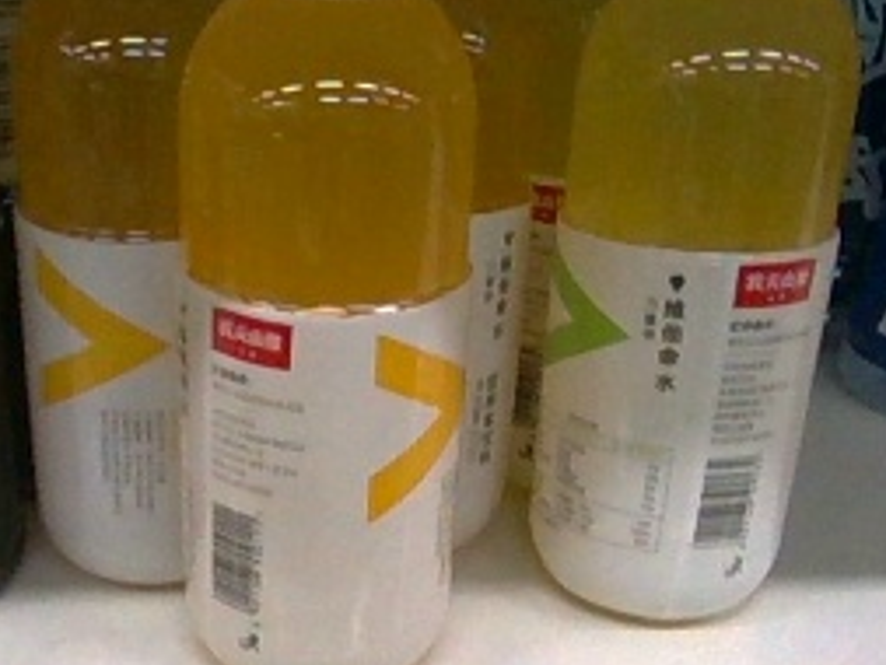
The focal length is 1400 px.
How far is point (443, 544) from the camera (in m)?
0.332
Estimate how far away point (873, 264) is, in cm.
48.4
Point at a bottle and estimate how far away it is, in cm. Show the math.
Location: (719, 57)
Edges: (565, 206), (832, 243)
Size in the image = sqrt((832 - 565)^2 + (243 - 206)^2) = 270 px
True size: about 6.2 cm
Distance = focal length * true size / size in the image = 1400 * 6.2 / 270 = 32.1 cm
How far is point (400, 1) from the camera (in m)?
0.275
